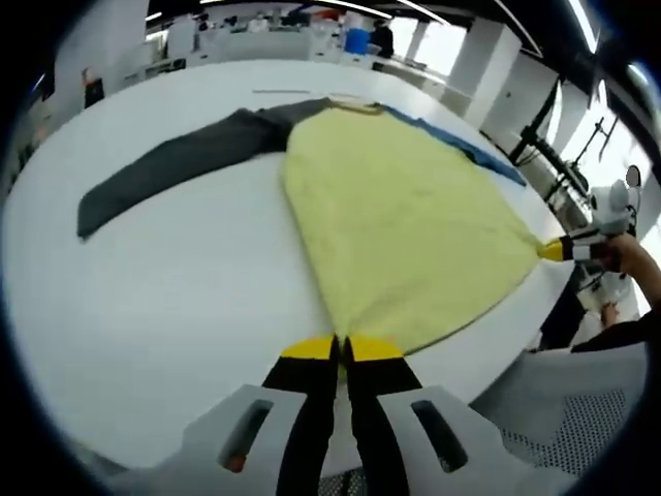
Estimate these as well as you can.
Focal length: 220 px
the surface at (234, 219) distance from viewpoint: 0.176 meters.
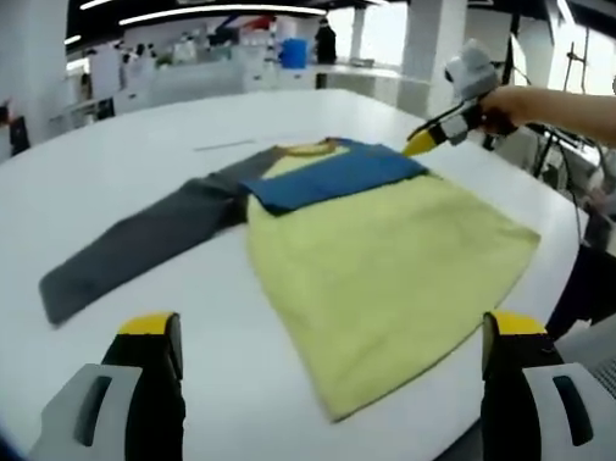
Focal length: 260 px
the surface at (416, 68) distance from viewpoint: 3.330 meters.
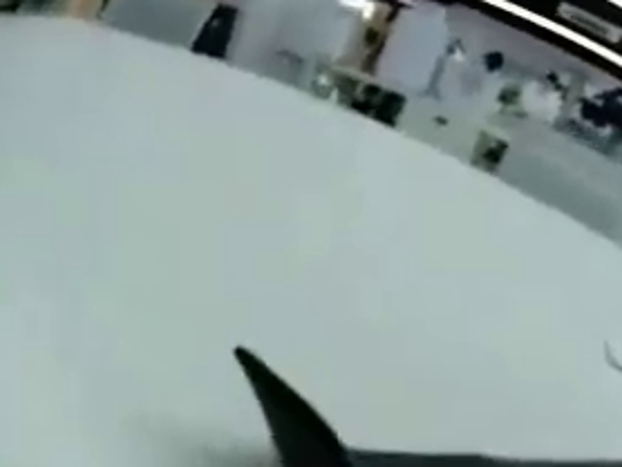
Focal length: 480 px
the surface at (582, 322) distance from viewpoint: 0.430 meters.
